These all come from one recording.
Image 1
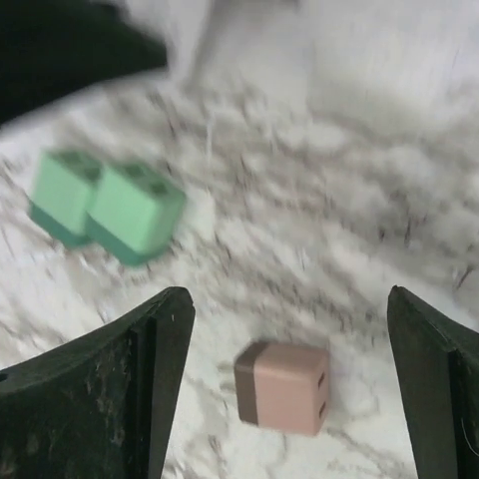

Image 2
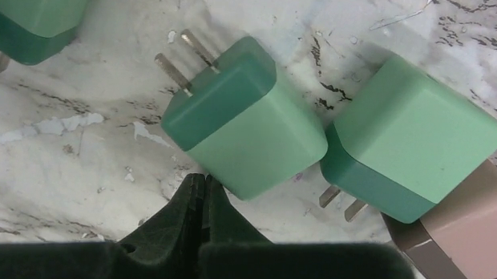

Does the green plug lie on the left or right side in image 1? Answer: Left
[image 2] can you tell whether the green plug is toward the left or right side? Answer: Right
